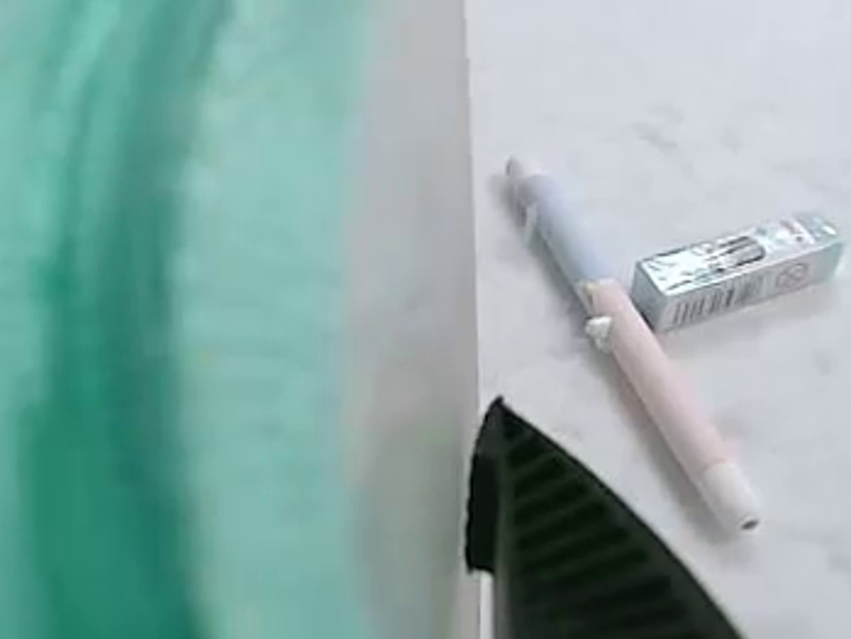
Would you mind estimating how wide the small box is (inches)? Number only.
0.8
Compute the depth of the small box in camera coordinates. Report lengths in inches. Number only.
12.2
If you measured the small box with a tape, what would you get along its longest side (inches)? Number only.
2.4
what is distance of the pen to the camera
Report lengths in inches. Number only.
12.1
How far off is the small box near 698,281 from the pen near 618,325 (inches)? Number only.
1.0
